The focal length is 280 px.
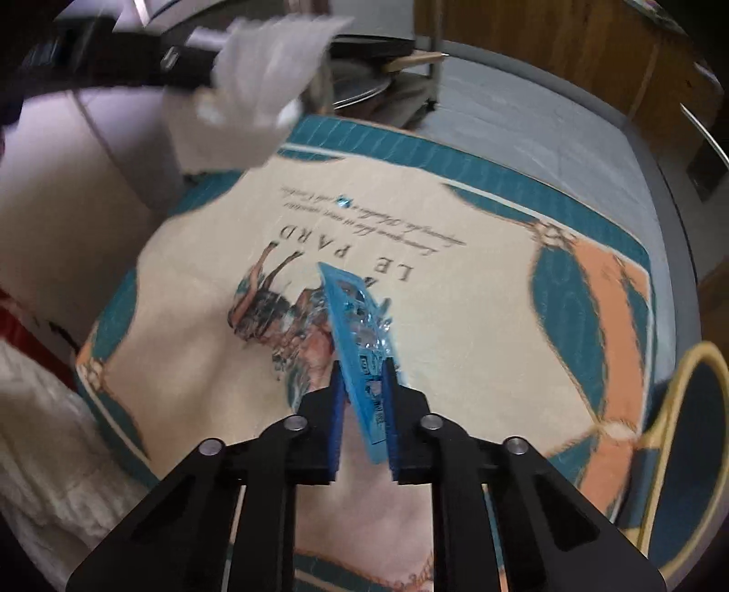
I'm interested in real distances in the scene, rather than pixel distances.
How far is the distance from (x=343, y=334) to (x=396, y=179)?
174mm

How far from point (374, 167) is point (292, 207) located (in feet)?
0.281

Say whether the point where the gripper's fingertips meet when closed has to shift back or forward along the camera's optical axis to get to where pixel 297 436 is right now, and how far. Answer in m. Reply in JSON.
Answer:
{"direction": "back", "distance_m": 0.057}

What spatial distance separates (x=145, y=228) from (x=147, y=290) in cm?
34.7

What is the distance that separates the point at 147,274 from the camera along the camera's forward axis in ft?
0.686

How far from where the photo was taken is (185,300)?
194mm

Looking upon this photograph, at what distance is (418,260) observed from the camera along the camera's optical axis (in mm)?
199

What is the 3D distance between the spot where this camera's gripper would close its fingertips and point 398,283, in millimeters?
82

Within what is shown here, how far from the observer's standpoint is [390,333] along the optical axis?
0.178 metres

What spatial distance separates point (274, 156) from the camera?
0.261m

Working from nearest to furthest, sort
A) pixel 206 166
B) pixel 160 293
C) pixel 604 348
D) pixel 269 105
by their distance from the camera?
pixel 269 105
pixel 206 166
pixel 604 348
pixel 160 293

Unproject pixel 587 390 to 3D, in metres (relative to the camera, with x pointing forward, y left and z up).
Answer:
(0.146, -0.158, -0.064)

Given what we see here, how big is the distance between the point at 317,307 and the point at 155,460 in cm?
17.3

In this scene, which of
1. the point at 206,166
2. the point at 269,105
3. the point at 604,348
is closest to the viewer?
the point at 269,105

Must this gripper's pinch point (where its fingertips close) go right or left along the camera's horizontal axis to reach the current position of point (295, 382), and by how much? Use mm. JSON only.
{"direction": "left", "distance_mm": 44}

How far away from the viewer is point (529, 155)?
1.934 feet

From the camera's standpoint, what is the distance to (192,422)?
0.152 metres

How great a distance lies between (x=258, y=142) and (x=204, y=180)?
0.251m

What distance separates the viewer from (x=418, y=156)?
0.805 ft

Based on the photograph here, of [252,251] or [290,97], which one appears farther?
[252,251]

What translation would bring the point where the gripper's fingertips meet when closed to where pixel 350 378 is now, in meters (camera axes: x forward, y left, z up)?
(-0.022, 0.007, 0.006)

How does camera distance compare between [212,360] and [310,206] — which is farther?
[310,206]

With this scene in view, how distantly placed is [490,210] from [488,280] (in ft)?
0.229

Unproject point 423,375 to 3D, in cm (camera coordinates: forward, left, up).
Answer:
(16.4, -3.5, -4.5)

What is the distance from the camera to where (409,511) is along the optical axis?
0.127 meters

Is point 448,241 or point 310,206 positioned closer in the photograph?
point 448,241

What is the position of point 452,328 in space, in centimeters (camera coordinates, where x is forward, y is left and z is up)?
(17.6, -5.7, -1.7)
